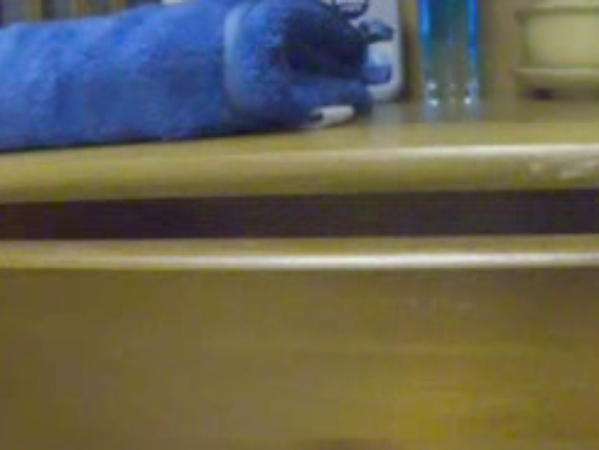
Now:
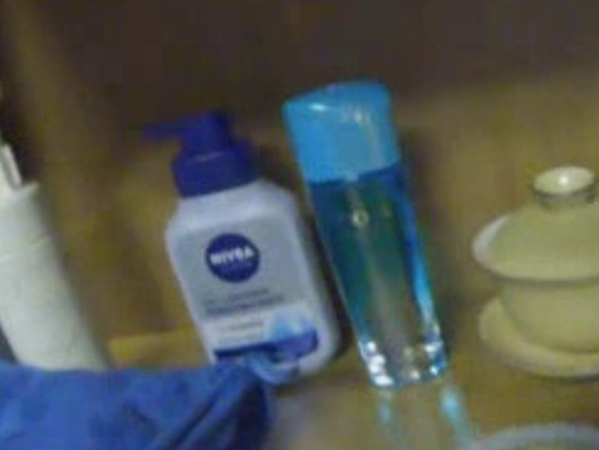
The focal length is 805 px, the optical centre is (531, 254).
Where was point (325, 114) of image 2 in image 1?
out of view
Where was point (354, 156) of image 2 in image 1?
out of view
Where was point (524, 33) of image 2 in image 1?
out of view
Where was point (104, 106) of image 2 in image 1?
out of view
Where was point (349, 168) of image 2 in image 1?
out of view
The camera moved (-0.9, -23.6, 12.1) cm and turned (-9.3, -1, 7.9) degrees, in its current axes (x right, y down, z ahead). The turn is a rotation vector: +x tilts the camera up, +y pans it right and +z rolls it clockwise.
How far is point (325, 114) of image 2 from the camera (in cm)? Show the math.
In image 1: out of view, so can't triangulate
Depth by eye: about 27.9 cm
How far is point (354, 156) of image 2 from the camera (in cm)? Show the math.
In image 1: out of view, so can't triangulate
Depth by eye: about 28.6 cm
